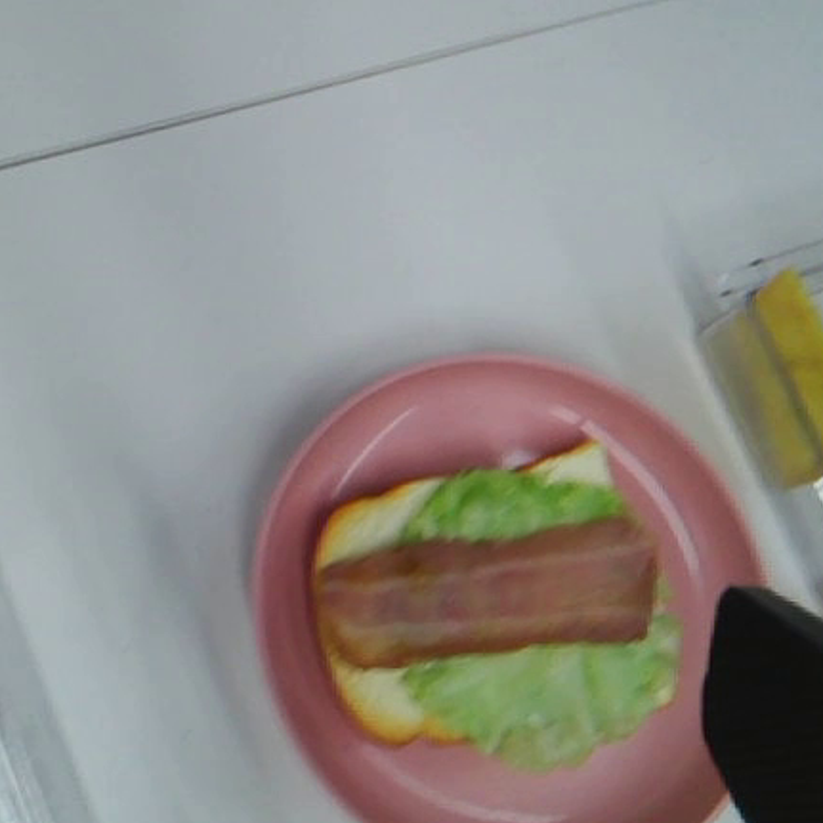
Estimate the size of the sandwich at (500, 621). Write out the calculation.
True size ≈ 13.7 cm
Endpoints: (328, 660), (663, 585)
Size in pixels = √((663 − 328)² + (660 − 585)²) = 343 px
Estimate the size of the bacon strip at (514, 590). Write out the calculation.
True size ≈ 13.5 cm
Endpoints: (317, 612), (655, 575)
Size in pixels = √((655 − 317)² + (612 − 575)²) = 340 px
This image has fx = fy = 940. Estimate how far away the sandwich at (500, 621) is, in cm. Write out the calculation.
Depth = focal length × true size ÷ size in pixels = 940 × 13.7 ÷ 343 = 37.5 cm
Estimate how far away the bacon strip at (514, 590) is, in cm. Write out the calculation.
Depth = focal length × true size ÷ size in pixels = 940 × 13.5 ÷ 340 = 37.3 cm
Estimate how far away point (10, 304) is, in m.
0.385
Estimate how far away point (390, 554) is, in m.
0.360
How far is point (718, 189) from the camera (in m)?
0.452
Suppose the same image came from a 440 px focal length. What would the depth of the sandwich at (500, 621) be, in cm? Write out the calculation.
Depth = focal length × true size ÷ size in pixels = 440 × 13.7 ÷ 343 = 17.6 cm
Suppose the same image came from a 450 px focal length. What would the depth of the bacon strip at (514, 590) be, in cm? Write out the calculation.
Depth = focal length × true size ÷ size in pixels = 450 × 13.5 ÷ 340 = 17.9 cm
